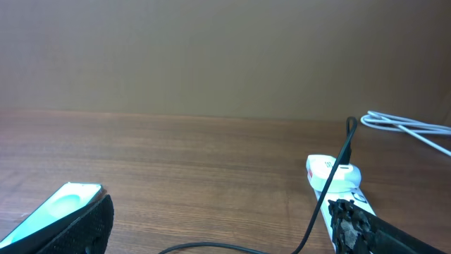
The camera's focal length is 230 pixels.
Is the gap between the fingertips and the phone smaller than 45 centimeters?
yes
